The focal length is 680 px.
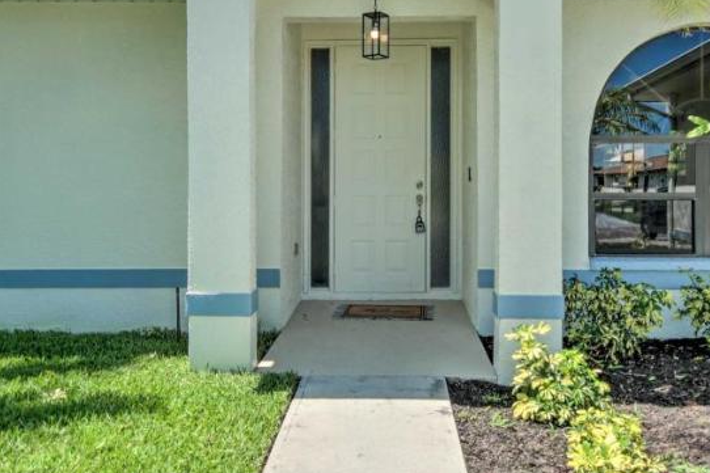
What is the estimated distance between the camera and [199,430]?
4.30 metres

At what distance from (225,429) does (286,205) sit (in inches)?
114

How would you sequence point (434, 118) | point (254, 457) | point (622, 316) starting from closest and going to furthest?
point (254, 457) → point (622, 316) → point (434, 118)

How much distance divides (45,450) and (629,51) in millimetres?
6053

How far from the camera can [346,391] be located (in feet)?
16.8

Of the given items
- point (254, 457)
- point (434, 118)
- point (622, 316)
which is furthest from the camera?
point (434, 118)

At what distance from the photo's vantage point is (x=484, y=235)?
21.6 feet

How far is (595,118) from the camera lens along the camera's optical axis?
6.89 metres

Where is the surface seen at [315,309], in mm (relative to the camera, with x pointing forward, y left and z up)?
(7326, 425, -753)

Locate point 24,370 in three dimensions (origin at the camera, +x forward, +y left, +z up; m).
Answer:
(5.55, 2.65, -1.05)

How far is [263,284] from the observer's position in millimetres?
6726

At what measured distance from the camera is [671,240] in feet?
23.2

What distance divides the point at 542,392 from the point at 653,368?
176 cm

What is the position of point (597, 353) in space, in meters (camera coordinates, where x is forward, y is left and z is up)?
(6.21, -2.18, -1.02)

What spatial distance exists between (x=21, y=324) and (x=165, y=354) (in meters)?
1.98

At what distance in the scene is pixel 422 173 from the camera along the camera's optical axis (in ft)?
24.4

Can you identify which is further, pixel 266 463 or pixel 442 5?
pixel 442 5

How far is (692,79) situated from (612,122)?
0.92 m

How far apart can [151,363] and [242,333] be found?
90 centimetres

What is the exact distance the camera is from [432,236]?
24.8ft

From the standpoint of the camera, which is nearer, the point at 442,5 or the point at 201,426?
the point at 201,426

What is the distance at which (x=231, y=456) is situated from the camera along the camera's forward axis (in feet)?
13.0
